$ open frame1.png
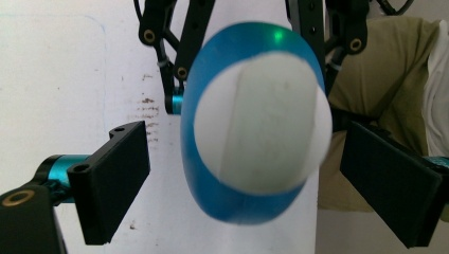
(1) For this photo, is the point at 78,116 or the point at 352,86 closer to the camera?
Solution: The point at 78,116 is nearer the lens.
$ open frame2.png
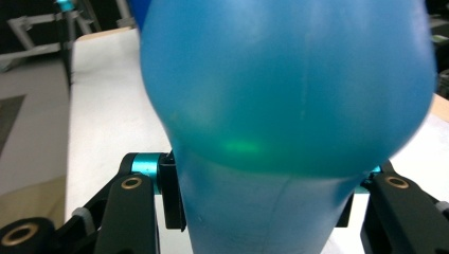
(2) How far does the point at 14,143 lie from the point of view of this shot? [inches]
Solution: The point at 14,143 sits about 49.2 inches away.
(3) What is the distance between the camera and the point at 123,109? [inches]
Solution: Close to 14.6 inches.
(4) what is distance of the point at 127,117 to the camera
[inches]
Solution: The depth is 14.0 inches.
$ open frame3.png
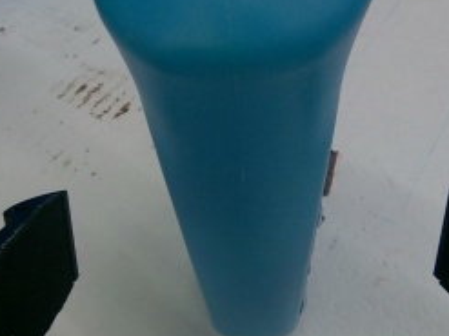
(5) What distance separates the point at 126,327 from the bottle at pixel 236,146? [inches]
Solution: Approximately 5.6 inches.
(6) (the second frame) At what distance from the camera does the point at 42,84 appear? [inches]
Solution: Looks like 66.0 inches.
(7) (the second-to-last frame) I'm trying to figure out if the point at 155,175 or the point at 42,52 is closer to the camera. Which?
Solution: The closer one is the point at 155,175.
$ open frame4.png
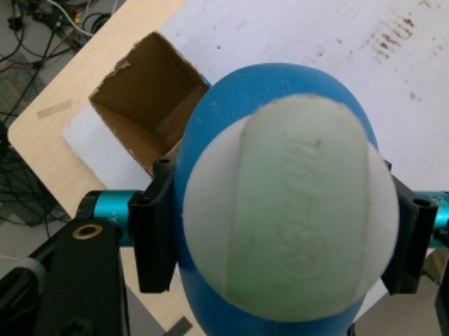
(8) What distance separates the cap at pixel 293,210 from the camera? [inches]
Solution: Close to 2.4 inches.
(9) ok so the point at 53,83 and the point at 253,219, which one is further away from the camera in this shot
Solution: My answer is the point at 53,83.
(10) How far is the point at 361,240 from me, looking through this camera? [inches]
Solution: Around 2.4 inches.
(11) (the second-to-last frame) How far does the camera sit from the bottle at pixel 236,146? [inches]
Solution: The camera is 2.9 inches from the bottle at pixel 236,146.
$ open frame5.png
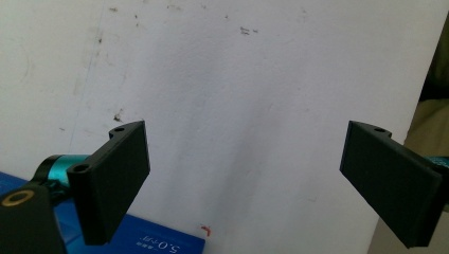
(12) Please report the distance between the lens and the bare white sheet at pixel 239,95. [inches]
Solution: I'd estimate 8.3 inches.
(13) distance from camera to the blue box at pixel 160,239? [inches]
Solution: 7.8 inches or so.
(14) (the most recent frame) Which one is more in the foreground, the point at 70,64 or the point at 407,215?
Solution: The point at 407,215 is closer.
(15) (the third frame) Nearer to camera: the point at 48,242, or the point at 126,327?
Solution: Pretty sure it's the point at 48,242.
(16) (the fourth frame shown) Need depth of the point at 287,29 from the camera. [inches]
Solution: 17.2 inches from the camera.
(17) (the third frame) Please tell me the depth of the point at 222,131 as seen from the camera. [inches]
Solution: 2.8 inches or so.
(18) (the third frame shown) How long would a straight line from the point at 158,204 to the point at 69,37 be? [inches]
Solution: Around 8.0 inches.
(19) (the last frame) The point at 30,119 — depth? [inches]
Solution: Somewhere near 8.9 inches.
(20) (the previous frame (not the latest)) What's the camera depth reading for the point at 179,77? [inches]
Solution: 15.8 inches, roughly.
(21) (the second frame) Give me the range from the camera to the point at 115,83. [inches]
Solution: It's 16.8 inches away.
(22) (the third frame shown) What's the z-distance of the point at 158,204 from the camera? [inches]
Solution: Looks like 8.9 inches.
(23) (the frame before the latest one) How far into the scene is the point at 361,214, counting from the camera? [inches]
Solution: 2.4 inches from the camera.
